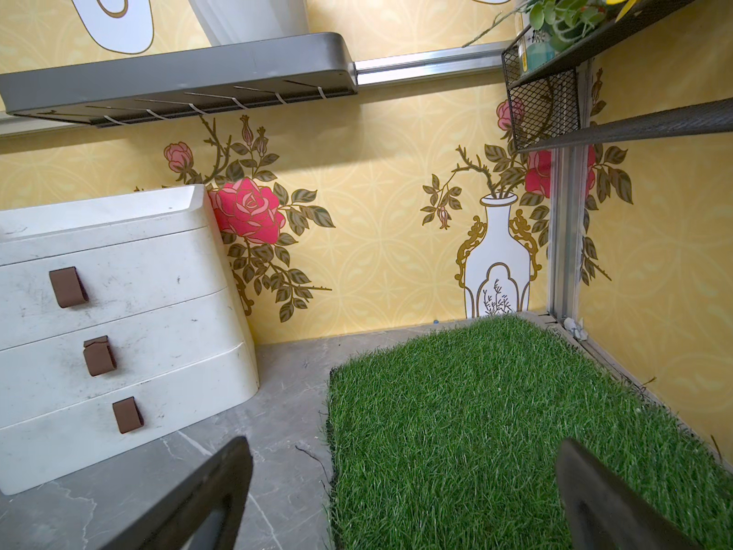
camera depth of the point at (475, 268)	0.57 m
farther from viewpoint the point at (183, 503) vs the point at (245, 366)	The point at (245, 366)
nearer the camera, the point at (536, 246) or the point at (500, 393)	The point at (500, 393)
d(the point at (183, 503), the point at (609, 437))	0.38 m
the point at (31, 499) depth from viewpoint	0.38 m
